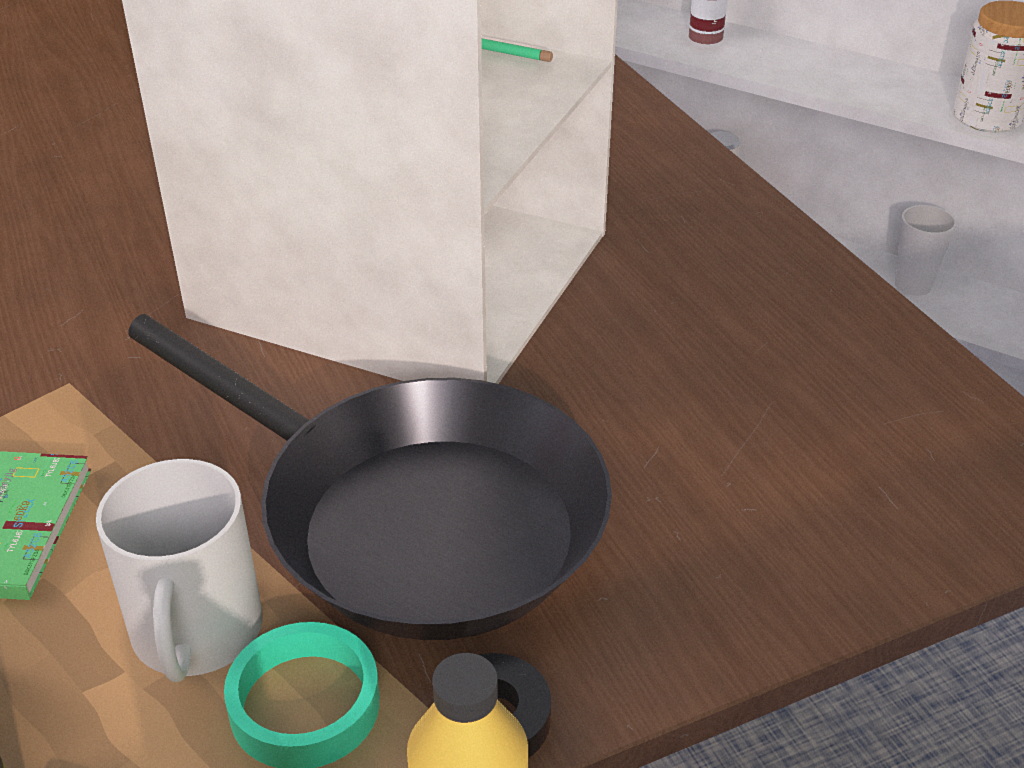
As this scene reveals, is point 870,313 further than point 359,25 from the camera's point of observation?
Yes

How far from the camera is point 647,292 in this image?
1141 mm

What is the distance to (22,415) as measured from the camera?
1013 millimetres

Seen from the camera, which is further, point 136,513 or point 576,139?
point 576,139

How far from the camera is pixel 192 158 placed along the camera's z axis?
0.995 meters

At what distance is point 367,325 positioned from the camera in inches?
40.36

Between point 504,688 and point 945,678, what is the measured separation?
1.099 meters

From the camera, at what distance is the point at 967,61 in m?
1.579

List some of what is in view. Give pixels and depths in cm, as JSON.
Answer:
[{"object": "pan", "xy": [420, 496], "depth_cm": 93.8}]

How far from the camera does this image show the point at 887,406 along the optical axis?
1022mm

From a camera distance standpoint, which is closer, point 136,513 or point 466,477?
point 136,513

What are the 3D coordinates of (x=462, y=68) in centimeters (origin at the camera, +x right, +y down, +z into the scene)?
(-3.2, -20.7, 84.4)

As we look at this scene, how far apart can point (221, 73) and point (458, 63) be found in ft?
0.646

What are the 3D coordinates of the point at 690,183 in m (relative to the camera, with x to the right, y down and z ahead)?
(0.178, -0.200, 1.284)

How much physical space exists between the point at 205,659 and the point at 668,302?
51.9cm

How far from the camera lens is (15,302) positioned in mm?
1130

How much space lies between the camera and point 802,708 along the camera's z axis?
1672 millimetres

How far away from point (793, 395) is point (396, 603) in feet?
1.228
